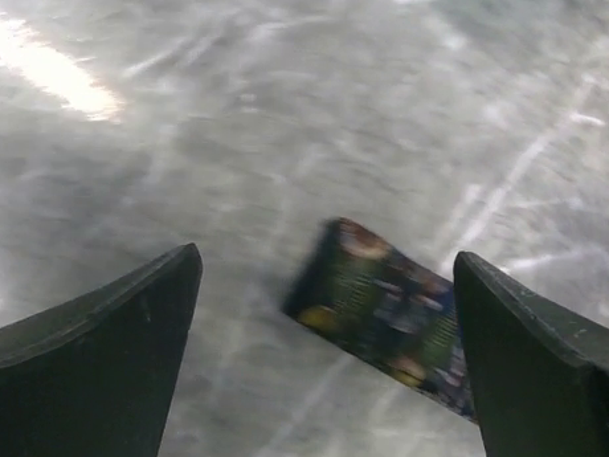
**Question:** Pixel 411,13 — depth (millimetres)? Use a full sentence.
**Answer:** The scene depth at pixel 411,13 is 202 millimeters.

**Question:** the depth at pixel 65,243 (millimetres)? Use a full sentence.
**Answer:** From the look of it, pixel 65,243 is 162 millimeters from the camera.

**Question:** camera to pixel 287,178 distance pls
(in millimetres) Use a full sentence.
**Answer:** The camera sees pixel 287,178 at a depth of 189 millimeters.

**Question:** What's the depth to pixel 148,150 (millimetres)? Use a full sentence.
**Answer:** The scene depth at pixel 148,150 is 168 millimeters.

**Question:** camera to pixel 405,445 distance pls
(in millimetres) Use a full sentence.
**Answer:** The estimated depth of pixel 405,445 from the camera is 229 millimeters.

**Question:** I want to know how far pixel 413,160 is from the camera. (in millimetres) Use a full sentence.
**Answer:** Measured from the camera, pixel 413,160 is 212 millimeters away.

